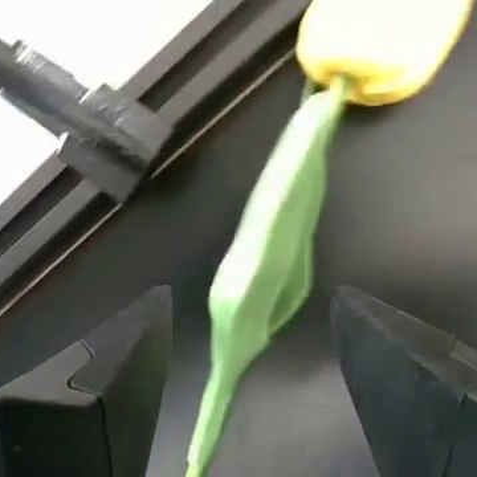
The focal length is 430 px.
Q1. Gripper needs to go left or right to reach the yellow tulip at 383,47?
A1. right

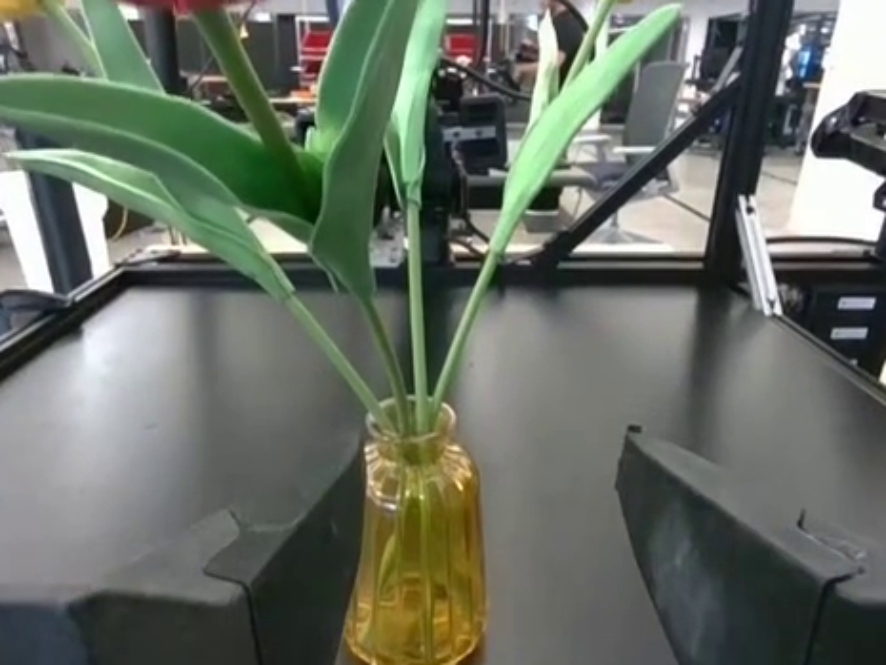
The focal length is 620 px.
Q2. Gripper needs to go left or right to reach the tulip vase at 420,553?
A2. left

